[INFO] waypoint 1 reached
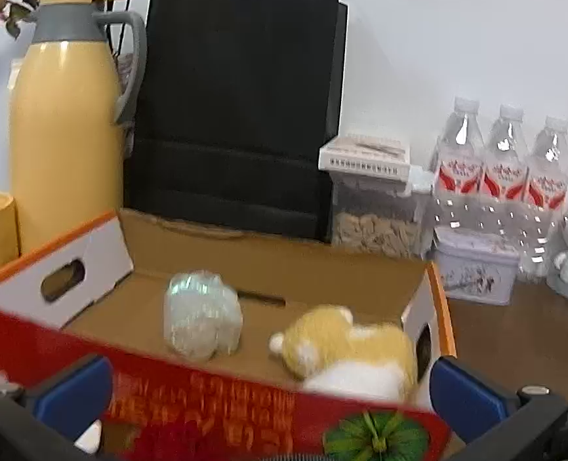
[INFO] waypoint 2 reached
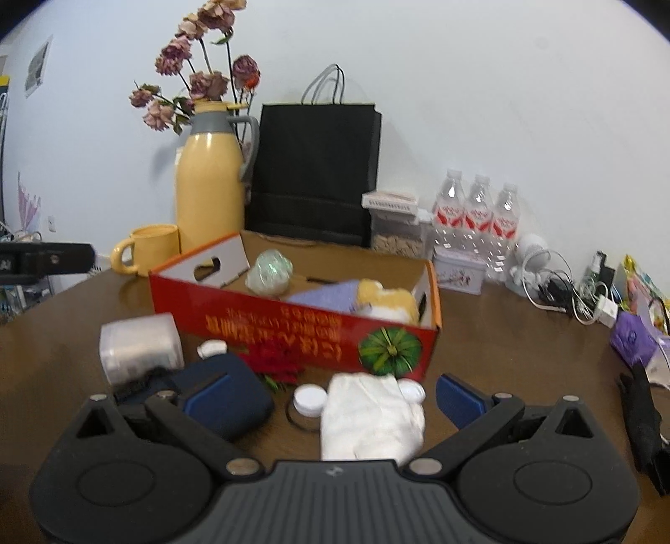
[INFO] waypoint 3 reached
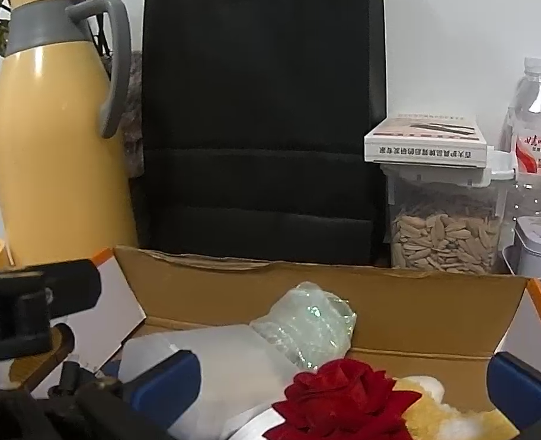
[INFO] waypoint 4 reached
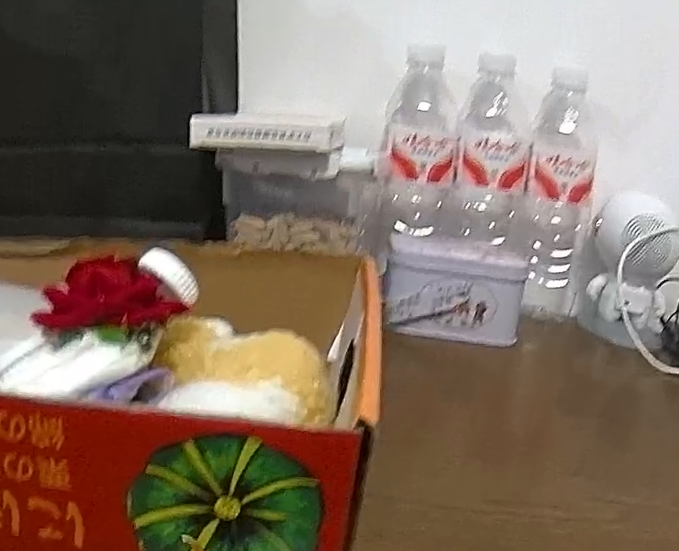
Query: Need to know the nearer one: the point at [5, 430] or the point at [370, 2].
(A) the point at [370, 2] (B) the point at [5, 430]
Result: B
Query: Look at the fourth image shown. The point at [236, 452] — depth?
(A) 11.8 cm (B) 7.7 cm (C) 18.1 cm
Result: C
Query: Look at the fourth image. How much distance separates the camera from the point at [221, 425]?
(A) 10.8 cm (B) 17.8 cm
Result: B
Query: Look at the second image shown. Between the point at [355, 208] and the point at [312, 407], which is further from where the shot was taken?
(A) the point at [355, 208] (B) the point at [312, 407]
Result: A
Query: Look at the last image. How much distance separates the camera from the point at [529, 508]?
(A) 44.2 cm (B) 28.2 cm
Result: B
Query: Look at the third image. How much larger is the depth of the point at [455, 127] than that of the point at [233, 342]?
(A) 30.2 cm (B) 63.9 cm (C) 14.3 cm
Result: C
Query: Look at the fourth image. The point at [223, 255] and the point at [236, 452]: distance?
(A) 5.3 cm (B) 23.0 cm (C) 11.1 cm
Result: B
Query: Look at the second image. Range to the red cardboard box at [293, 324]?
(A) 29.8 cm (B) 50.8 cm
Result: A
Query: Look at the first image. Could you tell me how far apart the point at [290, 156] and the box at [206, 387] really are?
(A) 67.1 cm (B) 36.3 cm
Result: B
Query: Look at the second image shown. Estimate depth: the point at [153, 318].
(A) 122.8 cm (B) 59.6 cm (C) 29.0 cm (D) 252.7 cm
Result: C
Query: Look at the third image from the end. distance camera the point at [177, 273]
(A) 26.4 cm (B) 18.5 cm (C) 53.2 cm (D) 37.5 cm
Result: D
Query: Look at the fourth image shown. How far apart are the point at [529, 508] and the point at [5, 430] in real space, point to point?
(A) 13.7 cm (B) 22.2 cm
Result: B
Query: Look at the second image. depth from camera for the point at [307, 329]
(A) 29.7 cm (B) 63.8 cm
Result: A
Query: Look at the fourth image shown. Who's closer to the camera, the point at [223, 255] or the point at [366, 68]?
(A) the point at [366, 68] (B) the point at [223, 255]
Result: B
